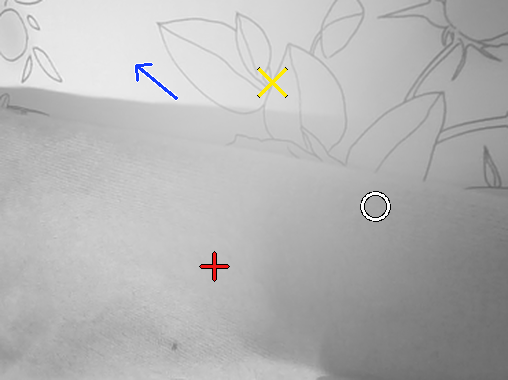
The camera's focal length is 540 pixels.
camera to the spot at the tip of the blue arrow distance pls 0.105m
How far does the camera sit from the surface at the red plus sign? 0.101m
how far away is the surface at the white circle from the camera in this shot 0.083m
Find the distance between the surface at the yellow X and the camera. 0.090m
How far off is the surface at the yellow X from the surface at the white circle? 0.027m
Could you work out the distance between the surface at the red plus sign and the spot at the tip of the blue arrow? 0.042m
